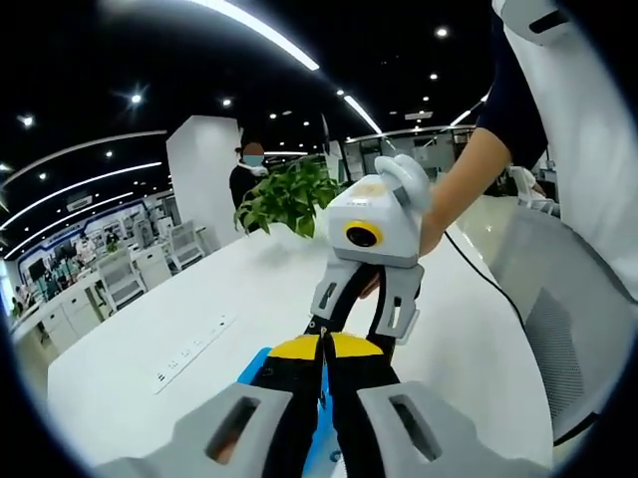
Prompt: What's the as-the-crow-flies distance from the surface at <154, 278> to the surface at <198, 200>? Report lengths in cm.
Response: 148.5

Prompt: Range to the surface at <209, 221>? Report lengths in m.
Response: 2.885

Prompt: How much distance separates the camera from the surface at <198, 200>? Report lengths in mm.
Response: 2866

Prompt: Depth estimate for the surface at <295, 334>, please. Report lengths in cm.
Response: 35.7

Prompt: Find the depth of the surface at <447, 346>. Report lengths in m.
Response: 0.244

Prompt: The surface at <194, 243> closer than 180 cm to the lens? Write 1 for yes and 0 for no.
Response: 0

